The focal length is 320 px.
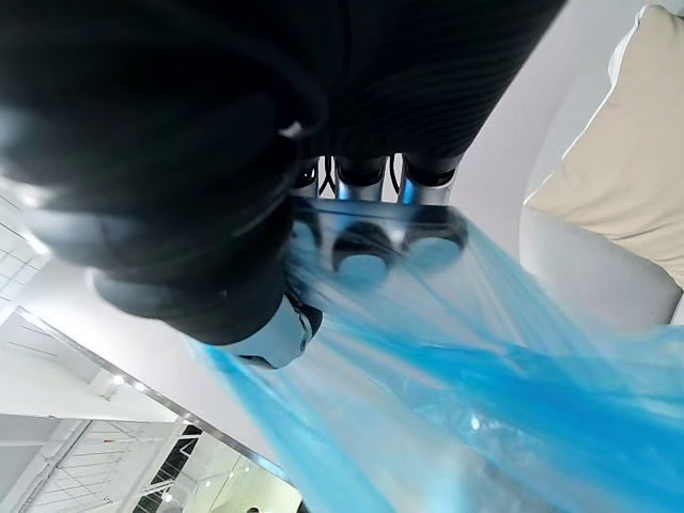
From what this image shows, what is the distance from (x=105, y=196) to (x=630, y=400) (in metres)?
0.14

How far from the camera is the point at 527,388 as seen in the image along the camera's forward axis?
0.10 m

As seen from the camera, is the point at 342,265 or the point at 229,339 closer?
the point at 229,339

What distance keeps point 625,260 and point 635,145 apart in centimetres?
23.9

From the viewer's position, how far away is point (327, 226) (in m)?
0.11

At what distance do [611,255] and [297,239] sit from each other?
749 millimetres

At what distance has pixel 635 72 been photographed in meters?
0.45

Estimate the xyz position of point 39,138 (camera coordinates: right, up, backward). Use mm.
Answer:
(-33, 15, -36)

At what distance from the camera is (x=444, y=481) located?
5.81 inches

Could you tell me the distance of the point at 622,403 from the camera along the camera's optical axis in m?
0.10

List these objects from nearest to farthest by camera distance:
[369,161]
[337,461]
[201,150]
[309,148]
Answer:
[201,150] → [309,148] → [369,161] → [337,461]

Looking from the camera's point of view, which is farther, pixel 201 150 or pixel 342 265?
pixel 342 265

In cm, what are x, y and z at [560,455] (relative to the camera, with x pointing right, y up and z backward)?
(6.8, -5.5, -9.5)

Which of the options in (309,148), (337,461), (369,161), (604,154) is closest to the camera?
(309,148)

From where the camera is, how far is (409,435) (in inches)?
5.85

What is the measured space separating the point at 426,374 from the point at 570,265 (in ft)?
2.21

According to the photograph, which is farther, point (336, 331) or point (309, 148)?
point (336, 331)

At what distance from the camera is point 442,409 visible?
145 millimetres

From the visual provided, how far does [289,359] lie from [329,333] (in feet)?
0.09

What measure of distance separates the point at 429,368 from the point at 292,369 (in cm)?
5.9

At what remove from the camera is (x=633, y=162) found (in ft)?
1.58

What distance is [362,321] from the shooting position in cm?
12.8

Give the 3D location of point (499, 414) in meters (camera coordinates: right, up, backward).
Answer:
(0.058, -0.050, -0.112)
